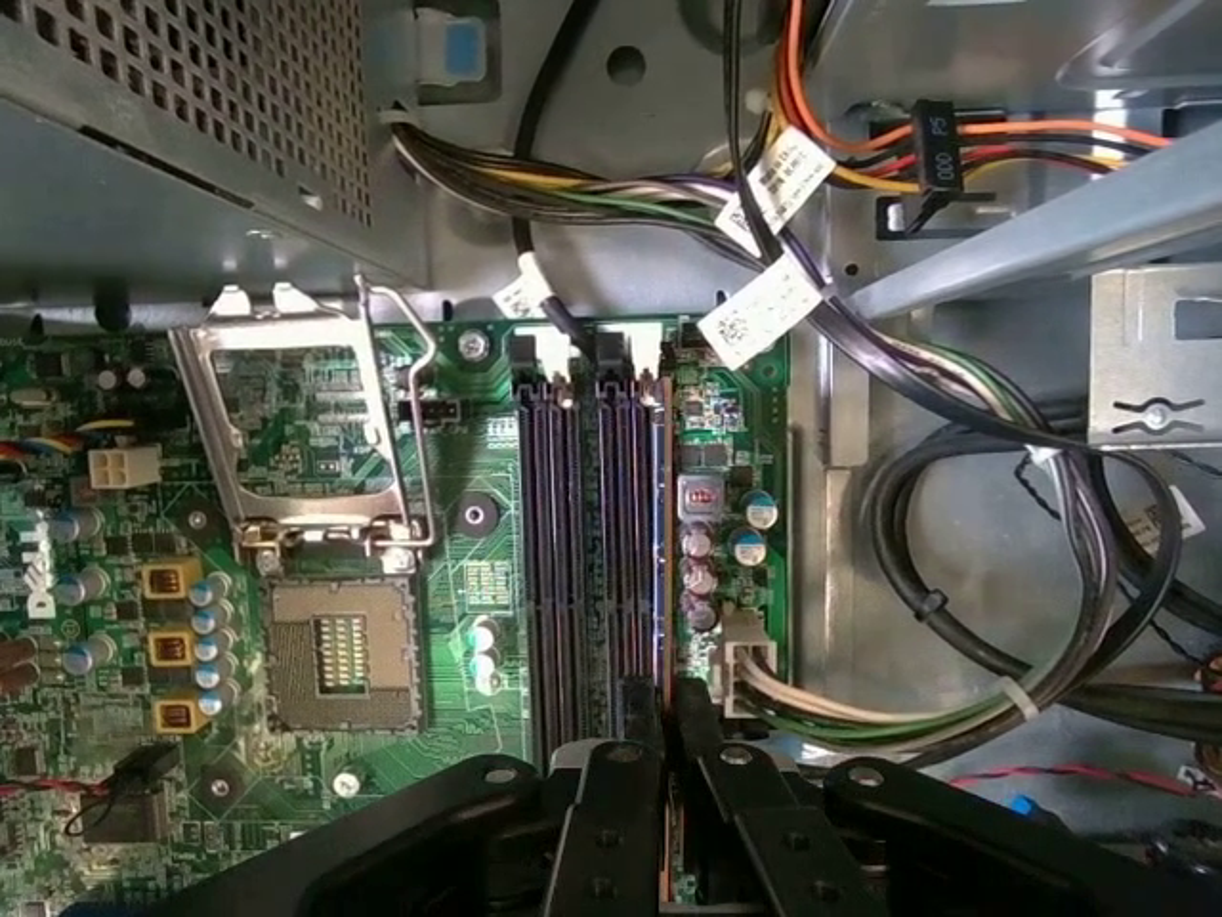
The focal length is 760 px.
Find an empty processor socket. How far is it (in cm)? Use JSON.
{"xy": [346, 660], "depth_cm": 20.1}
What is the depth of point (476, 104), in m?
0.195
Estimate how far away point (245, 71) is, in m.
0.110
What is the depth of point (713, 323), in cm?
16.1
